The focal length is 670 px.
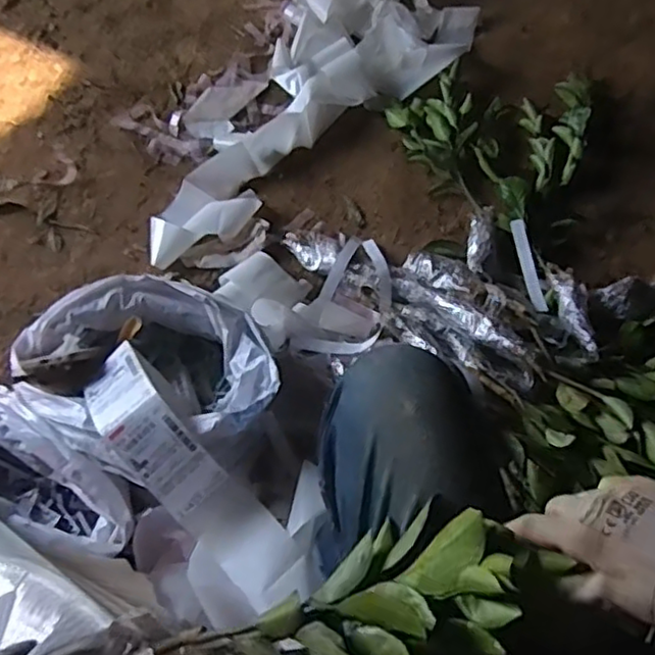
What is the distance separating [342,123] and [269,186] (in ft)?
0.612

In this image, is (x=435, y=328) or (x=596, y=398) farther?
(x=435, y=328)

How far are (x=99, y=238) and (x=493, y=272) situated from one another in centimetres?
68.0

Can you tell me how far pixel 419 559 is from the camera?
0.478 meters

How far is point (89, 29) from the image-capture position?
55.00 inches

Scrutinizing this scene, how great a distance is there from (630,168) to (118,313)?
0.870 meters

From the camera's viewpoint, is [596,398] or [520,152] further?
[520,152]

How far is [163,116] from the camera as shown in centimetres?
128.6

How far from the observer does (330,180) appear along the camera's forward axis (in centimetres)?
119.9

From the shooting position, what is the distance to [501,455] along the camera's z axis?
2.635 ft

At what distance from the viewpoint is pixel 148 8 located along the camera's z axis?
1.421m

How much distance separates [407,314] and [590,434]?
28.0 centimetres

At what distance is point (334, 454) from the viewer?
59.4 cm

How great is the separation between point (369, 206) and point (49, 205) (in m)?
0.571

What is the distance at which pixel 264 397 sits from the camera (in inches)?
32.14

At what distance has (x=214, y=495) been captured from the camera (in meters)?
0.777

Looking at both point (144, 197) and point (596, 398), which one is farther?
point (144, 197)

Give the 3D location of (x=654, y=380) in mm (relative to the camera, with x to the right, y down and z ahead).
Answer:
(438, 69, 877)

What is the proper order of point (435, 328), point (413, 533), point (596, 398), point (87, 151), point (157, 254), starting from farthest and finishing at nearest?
1. point (87, 151)
2. point (157, 254)
3. point (435, 328)
4. point (596, 398)
5. point (413, 533)

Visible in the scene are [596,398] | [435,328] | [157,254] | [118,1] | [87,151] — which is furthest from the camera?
[118,1]

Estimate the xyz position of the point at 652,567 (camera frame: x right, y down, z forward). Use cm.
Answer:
(19.3, 14.2, 39.5)

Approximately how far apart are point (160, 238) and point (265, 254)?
18.0cm

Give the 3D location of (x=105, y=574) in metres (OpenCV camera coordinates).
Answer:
(-0.242, 0.269, 0.758)
